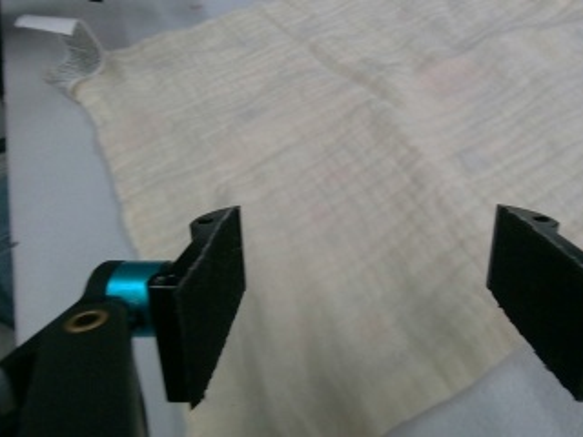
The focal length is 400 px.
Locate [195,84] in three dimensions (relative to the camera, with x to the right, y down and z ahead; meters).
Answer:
(-0.058, -0.083, 0.249)

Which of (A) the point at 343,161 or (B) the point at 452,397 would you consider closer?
(B) the point at 452,397

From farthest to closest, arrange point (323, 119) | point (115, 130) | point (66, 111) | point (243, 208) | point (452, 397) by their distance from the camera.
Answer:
point (66, 111) → point (115, 130) → point (323, 119) → point (243, 208) → point (452, 397)

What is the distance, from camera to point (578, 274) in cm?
6.7

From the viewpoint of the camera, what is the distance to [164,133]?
8.81 inches

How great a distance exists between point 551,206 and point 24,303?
0.218 m

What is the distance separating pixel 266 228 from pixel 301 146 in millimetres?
51

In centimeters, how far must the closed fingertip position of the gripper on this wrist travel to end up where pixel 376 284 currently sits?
4.0

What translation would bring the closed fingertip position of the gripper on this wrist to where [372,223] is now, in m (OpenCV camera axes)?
(0.015, -0.005, 0.051)

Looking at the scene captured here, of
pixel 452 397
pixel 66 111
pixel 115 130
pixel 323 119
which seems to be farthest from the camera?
pixel 66 111

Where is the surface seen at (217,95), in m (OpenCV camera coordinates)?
(-0.043, -0.073, 0.238)

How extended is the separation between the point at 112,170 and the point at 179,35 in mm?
136

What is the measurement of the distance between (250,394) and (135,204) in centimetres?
10.8

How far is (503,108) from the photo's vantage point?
0.190 m

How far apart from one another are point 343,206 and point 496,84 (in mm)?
114

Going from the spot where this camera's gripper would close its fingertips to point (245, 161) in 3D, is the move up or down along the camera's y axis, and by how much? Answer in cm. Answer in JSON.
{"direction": "up", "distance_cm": 3.5}

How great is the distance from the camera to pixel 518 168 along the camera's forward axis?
166mm

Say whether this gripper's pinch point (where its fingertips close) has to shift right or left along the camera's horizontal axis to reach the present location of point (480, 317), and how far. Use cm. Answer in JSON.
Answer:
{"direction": "right", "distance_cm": 4.6}

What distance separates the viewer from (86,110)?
253mm

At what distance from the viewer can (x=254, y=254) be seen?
0.164 meters

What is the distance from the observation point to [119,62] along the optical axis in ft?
0.928

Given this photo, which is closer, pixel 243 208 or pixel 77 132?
pixel 243 208

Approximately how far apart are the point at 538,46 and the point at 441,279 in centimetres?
16.9

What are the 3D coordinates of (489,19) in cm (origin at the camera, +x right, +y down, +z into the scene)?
(12.7, -12.8, 24.3)

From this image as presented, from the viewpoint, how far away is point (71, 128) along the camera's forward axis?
244mm

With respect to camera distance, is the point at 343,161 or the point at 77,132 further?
the point at 77,132

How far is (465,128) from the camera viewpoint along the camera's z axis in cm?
18.6
